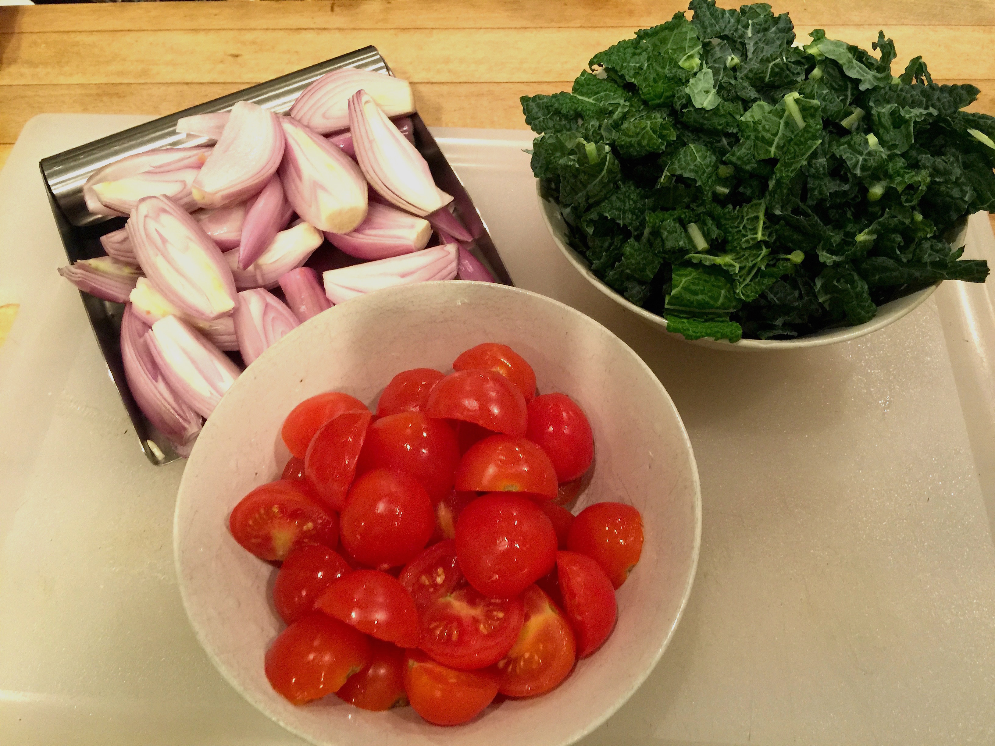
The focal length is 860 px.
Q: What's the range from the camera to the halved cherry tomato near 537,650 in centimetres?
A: 23.3 centimeters.
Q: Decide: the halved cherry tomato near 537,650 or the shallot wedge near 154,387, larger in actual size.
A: The shallot wedge.
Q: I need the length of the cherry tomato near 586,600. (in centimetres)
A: 2.7 centimeters.
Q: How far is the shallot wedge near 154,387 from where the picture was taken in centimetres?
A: 31.5 centimeters.
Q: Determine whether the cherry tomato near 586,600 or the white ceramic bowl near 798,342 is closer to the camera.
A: The cherry tomato.
